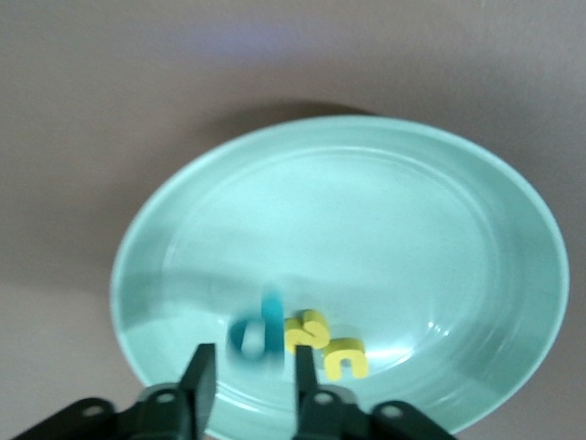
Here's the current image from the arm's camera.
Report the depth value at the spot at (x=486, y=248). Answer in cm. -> 17.6 centimetres
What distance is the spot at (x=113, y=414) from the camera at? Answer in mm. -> 109 millimetres
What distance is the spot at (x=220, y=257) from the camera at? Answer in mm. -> 180 millimetres
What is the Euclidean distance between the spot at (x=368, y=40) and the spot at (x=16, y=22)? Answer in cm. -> 12.8 centimetres
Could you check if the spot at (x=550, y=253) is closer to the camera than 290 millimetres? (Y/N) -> Y
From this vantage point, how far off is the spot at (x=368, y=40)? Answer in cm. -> 14.5 centimetres
